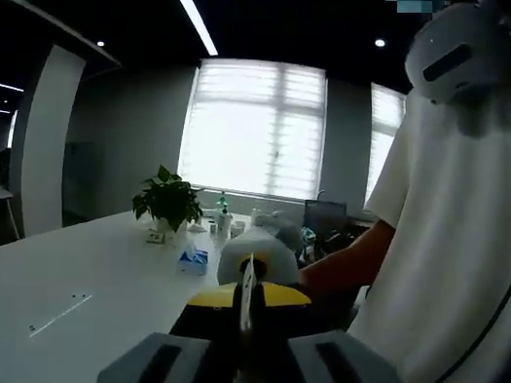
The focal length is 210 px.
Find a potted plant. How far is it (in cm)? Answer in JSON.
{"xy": [168, 198], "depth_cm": 97.5}
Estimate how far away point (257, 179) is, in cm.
239.6
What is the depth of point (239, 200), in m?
2.38
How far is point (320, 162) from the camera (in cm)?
227.8
